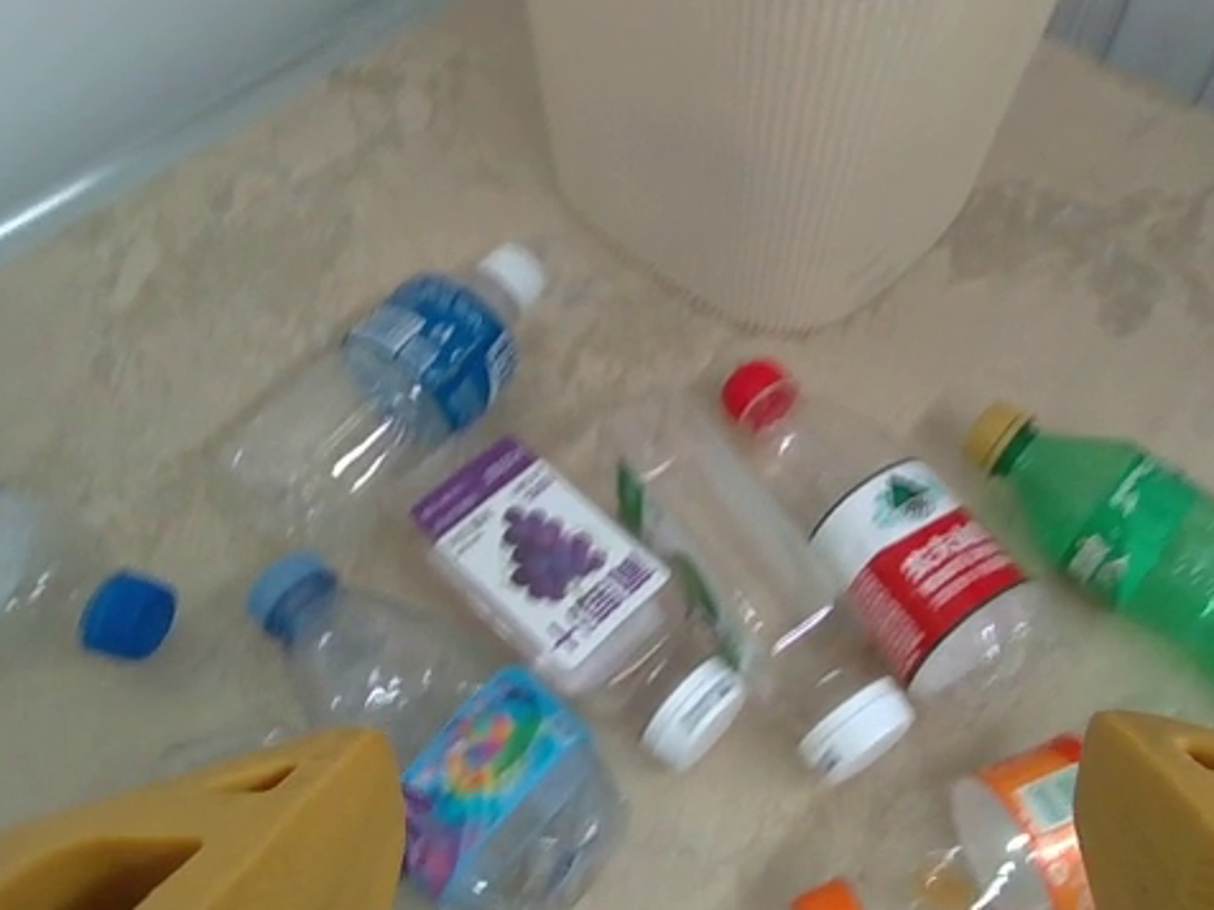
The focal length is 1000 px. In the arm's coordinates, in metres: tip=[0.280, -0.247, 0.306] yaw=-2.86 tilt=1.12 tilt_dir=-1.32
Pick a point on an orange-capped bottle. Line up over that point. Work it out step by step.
Orange-capped bottle: pixel (1001, 865)
Spot straight below the gripper: below the image
Offset right in the image ≈ 0.106 m
Offset up in the image ≈ 0.050 m
Image right, in the arm's axes = (cos(yaw), sin(yaw)) = (cos(-2.86), sin(-2.86)) = (-0.961, -0.278)
Image up, in the arm's axes = (-sin(yaw), cos(yaw)) = (0.278, -0.961)
Move = offset right * image right + offset up * image up = 0.106 * (-0.961, -0.278) + 0.050 * (0.278, -0.961) = (-0.088, -0.078) m
New position = tip + move = (0.280, -0.247) + (-0.088, -0.078) = (0.192, -0.325) m
Length of the move = sqrt((-0.088)^2 + (-0.078)^2) = 0.118 m
Lined up before moving (within 0.02 m)? 0.118 >= 0.02, so no
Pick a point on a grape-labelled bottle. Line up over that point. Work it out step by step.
Grape-labelled bottle: pixel (554, 559)
Spot straight below the gripper: below the image
Offset right in the image ≈ -0.049 m
Offset up in the image ≈ 0.154 m
Image right, in the arm's axes = (cos(yaw), sin(yaw)) = (cos(-2.86), sin(-2.86)) = (-0.961, -0.278)
Image up, in the arm's axes = (-sin(yaw), cos(yaw)) = (0.278, -0.961)
Move = offset right * image right + offset up * image up = -0.049 * (-0.961, -0.278) + 0.154 * (0.278, -0.961) = (0.090, -0.134) m
New position = tip + move = (0.280, -0.247) + (0.090, -0.134) = (0.370, -0.381) m
Length of the move = sqrt(0.090^2 + (-0.134)^2) = 0.161 m
Lined up before moving (within 0.02 m)? 0.161 >= 0.02, so no
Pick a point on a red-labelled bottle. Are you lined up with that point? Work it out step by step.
Red-labelled bottle: pixel (911, 546)
Spot straight below the gripper: below the image
Offset right in the image ≈ 0.082 m
Offset up in the image ≈ 0.152 m
Image right, in the arm's axes = (cos(yaw), sin(yaw)) = (cos(-2.86), sin(-2.86)) = (-0.961, -0.278)
Image up, in the arm's axes = (-sin(yaw), cos(yaw)) = (0.278, -0.961)
Move = offset right * image right + offset up * image up = 0.082 * (-0.961, -0.278) + 0.152 * (0.278, -0.961) = (-0.037, -0.169) m
New position = tip + move = (0.280, -0.247) + (-0.037, -0.169) = (0.243, -0.416) m
Length of the move = sqrt((-0.037)^2 + (-0.169)^2) = 0.173 m
Lined up (within 0.02 m)? 0.173 >= 0.02, so no
